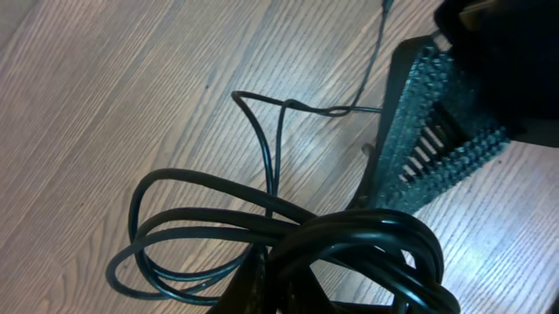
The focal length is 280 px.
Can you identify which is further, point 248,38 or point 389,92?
point 248,38

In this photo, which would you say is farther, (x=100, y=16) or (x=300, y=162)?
(x=100, y=16)

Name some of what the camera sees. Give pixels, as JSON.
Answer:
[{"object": "cables", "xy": [367, 231]}]

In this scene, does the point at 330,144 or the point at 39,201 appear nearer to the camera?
the point at 330,144

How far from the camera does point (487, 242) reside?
32.3 centimetres

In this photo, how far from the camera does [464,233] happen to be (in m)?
0.325

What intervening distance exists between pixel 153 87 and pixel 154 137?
0.064m

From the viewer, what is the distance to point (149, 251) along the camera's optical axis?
35.5 centimetres

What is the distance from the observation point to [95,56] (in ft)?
1.207

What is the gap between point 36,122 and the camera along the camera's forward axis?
14.69 inches

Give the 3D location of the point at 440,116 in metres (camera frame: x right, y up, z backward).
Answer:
(0.063, 0.016, -0.112)

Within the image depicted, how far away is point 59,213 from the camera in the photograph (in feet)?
1.205

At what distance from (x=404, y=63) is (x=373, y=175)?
0.045 metres

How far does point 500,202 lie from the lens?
1.058ft

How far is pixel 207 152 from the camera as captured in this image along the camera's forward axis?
35.2 cm

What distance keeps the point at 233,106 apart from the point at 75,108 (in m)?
0.212

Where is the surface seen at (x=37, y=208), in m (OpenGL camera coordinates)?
(-0.319, -0.068, -0.370)

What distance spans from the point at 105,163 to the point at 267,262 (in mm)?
362
